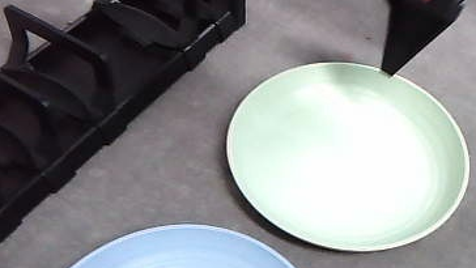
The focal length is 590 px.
The physical width of the green plate comes out to 20.1 centimetres.
